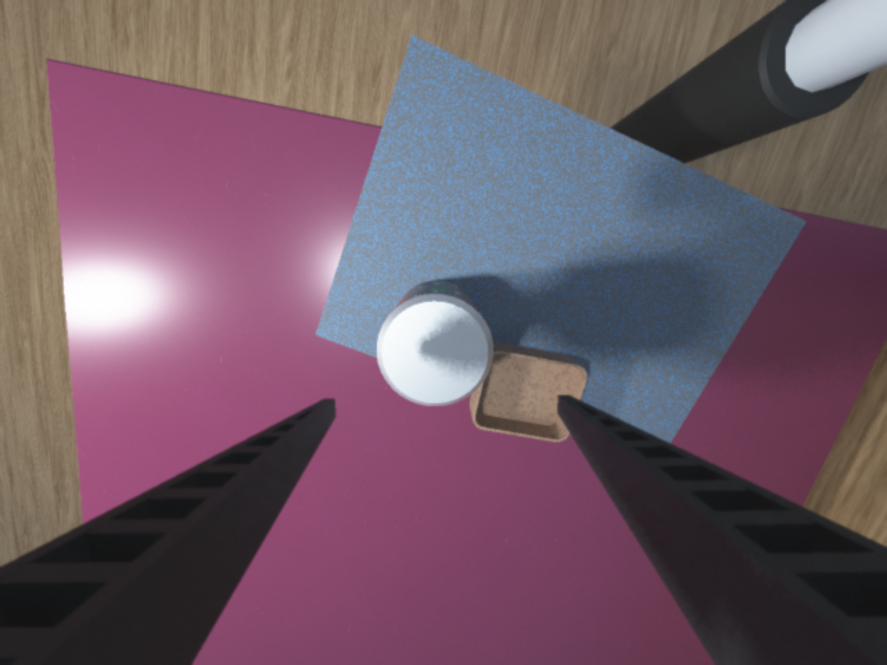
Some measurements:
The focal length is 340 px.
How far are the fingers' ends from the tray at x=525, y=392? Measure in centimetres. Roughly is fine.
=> The separation between the fingertips and the tray measures 22 centimeters.
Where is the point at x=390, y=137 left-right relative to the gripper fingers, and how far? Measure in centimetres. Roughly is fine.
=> The left/right displacement of the point at x=390, y=137 relative to the tool tip is 5 centimeters left.
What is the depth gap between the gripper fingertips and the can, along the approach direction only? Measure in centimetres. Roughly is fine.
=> Along the gripper's pointing direction, the can lies ahead of the fingertips by 8 centimeters.
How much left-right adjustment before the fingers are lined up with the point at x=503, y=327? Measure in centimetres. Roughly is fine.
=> The sideways correction needed to align the end effector with the point at x=503, y=327 is 6 centimeters right.
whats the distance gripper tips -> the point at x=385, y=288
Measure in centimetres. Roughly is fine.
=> From the fingertips, the distance to the point at x=385, y=288 comes to 20 centimeters.
